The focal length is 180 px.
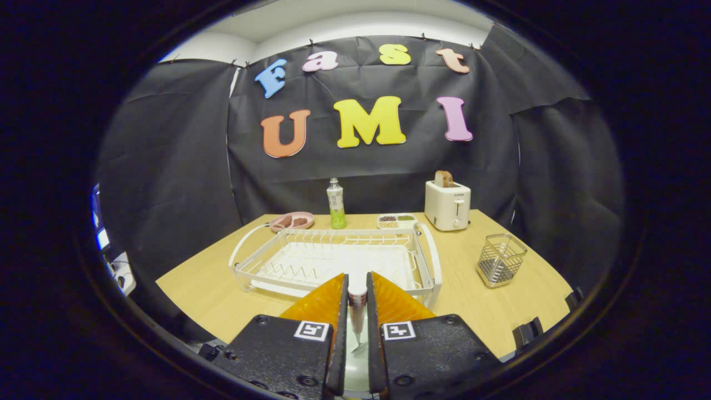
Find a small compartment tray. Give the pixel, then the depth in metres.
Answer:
(397,220), 0.716 metres

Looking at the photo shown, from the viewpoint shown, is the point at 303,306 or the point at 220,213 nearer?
the point at 303,306

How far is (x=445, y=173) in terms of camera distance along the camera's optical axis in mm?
611

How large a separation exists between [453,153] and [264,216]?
111.1 centimetres

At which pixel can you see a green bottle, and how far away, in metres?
[335, 204], 0.680 metres

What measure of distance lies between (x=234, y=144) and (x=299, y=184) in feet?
1.81

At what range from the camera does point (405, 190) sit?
879 mm

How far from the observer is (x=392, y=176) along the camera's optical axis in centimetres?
86.7

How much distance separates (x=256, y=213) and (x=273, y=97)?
0.82 meters

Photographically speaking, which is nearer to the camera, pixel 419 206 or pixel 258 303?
pixel 258 303

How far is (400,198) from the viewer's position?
89.1cm

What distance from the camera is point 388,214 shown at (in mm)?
807

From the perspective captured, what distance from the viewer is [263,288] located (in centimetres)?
29.6

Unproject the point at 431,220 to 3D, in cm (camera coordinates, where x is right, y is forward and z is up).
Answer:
(28.1, 66.7, -7.4)

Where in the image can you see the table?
[194, 289]

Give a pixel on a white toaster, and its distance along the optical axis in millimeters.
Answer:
[447,204], 550 millimeters

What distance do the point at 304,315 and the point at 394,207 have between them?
85.5cm

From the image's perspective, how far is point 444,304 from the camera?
25.6 cm

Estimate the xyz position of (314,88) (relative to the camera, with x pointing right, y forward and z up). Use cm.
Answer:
(-26.0, 77.5, 74.9)

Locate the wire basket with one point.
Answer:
[500,260]

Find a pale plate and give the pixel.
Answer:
(356, 371)

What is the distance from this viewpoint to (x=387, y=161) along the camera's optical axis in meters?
0.85
